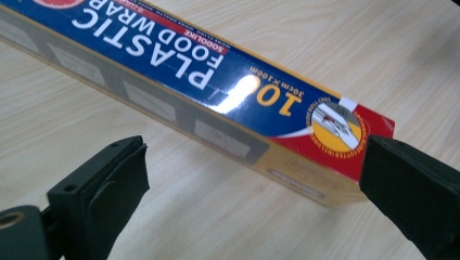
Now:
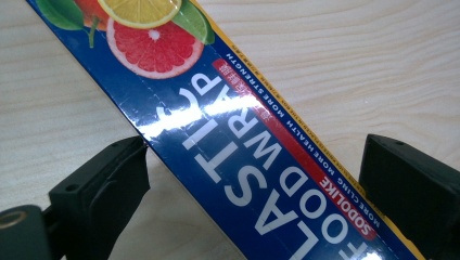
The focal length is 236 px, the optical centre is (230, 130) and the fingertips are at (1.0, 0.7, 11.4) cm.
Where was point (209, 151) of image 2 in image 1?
[111, 33]
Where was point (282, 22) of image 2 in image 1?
out of view
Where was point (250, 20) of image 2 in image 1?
out of view
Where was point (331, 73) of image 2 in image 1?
[213, 12]
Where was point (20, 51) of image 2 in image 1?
out of view
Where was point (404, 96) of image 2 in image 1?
[272, 13]
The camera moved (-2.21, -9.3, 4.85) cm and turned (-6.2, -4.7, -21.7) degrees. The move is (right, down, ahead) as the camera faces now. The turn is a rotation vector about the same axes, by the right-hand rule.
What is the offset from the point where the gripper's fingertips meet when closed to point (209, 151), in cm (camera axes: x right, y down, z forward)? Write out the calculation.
Match in image 1: (111, 33)
Lens distortion: small
With the camera's turn undone = (111, 33) rotated by (6.2, 4.7, 21.7) degrees = (177, -30)
Parallax in y = -30 - 151 = -181 px
Pixels from centre = -30 - 130 = -160 px
Depth = (focal length · move down - pixels from centre · move ahead) / parallax = (236 · (-9.3) - (-160) · 4.85) / (-181) = (-2194.8 - (-776)) / (-181) = -1418.8 / (-181) = 7.8 cm
Right of the camera = (x - centre x) · depth / focal length = (209 - 230) · 7.8 / 236 = -0.7 cm
Down from the camera = (y - centre y) · depth / focal length = (151 - 130) · 7.8 / 236 = 0.7 cm
From the fingertips = (right, down, depth) - fingertips = (-0.7, 0.7, 7.8) - (1.0, 0.7, 11.4) = (-1.7, 0.0, -3.6) cm
Would closing now pinch that exact spot? maybe
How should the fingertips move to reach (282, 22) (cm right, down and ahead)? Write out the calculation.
Match in image 1: out of view, so can't triangulate
Estimated depth ≈ 16.7 cm
Right of the camera = (x - centre x) · depth / focal length = (282 - 230) · 16.7 / 236 = 3.7 cm
Down from the camera = (y - centre y) · depth / focal length = (22 - 130) · 16.7 / 236 = -7.6 cm
From the fingertips = (right, down, depth) - fingertips = (3.7, -7.6, 16.7) - (1.0, 0.7, 11.4) = (2.7, -8.3, 5.3) cm
Would closing now pinch that exact spot? no
